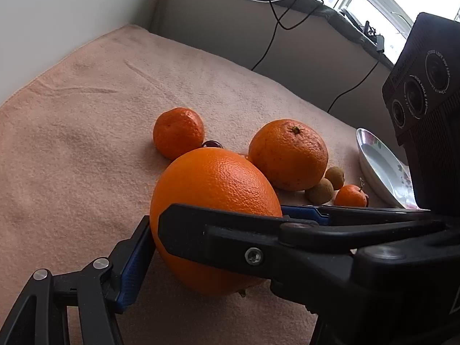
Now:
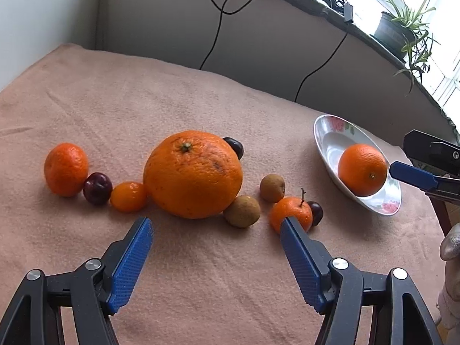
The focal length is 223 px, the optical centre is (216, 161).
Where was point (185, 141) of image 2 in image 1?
[294, 125]
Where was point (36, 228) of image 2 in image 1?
[142, 187]
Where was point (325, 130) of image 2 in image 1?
[363, 141]
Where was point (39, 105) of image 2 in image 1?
[122, 72]
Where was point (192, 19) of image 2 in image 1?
[249, 27]
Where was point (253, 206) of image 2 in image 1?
[331, 186]
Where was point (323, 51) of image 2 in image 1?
[356, 74]
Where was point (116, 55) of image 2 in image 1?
[186, 46]
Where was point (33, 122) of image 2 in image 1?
[119, 86]
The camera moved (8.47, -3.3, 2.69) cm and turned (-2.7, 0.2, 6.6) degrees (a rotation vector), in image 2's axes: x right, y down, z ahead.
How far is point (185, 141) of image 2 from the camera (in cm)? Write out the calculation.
Same point in image 1: (294, 125)
Lens distortion: small
With the camera's turn undone = (294, 125) rotated by (2.7, -0.2, -6.6) degrees = (289, 105)
Disparity in x = 289 - 185 = 104 px
Pixels from centre = 289 - 216 = 73 px
Depth = (focal length * move right - pixels from centre * move ahead) / disparity = (223 * 8.47 - 73 * 2.69) / 104 = (1888.81 - 196.37) / 104 = 1692.44 / 104 = 16.3 cm
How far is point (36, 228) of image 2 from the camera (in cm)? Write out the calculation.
Same point in image 1: (142, 187)
Lens distortion: too large to triangulate
Estimated depth ≈ 11.9 cm
